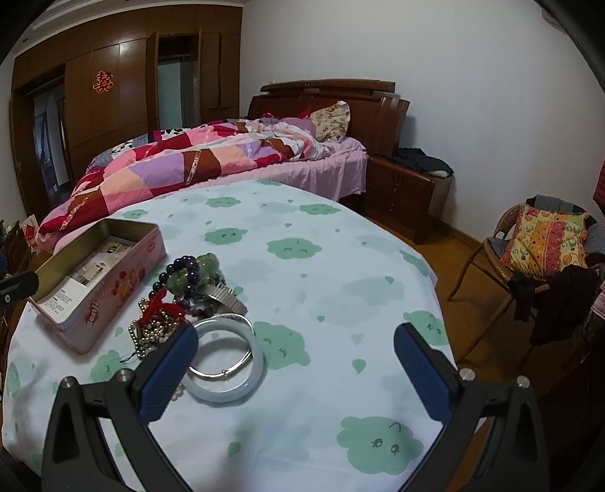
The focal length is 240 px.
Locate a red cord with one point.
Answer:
(163, 307)

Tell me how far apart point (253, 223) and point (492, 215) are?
1710 mm

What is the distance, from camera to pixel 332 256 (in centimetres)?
29.7

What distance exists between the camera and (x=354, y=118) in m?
1.614

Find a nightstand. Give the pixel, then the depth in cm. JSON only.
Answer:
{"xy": [408, 195], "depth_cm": 138.3}

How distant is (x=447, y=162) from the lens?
1.418 meters

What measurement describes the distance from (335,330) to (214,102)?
11.962 ft

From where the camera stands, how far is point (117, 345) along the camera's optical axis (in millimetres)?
165

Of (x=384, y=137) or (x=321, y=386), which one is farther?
(x=384, y=137)

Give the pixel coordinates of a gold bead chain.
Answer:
(147, 334)

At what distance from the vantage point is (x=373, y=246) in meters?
0.312

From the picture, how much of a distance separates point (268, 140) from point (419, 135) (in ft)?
3.721

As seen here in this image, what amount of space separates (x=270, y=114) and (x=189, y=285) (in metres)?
2.542

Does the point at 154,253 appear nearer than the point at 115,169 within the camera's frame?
Yes

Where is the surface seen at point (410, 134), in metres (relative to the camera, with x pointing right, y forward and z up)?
(0.846, 1.557, 0.875)

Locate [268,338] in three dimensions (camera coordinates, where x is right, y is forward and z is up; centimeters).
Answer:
(-3.0, 19.8, -8.2)

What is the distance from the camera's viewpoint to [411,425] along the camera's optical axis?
11.7 centimetres

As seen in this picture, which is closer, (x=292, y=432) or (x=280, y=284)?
(x=292, y=432)

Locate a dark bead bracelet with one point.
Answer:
[186,265]

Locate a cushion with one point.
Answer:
(543, 241)

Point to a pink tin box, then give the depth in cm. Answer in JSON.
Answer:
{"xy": [105, 299], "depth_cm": 18.1}

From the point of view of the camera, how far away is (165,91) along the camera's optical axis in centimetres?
274.9

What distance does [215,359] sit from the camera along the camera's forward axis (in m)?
0.175
